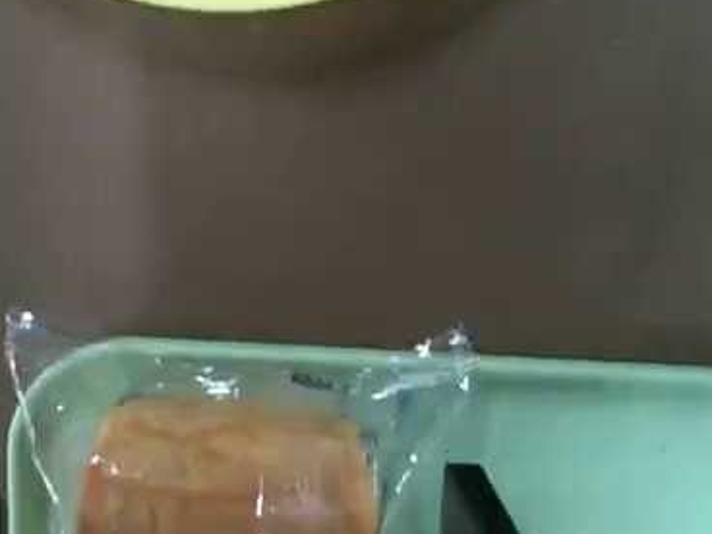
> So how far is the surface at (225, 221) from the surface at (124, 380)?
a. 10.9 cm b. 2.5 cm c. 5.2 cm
c.
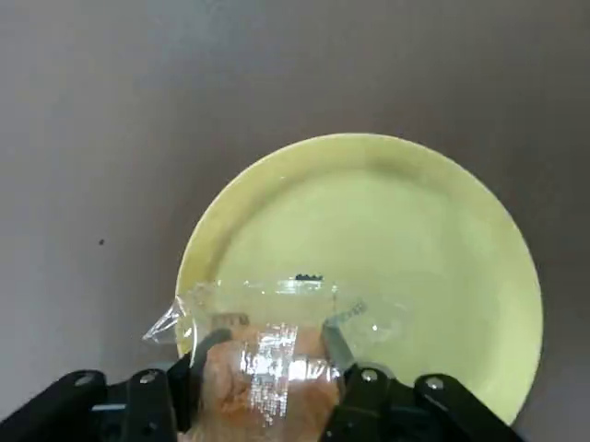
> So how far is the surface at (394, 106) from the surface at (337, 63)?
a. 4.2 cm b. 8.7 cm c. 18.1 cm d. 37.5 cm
a.
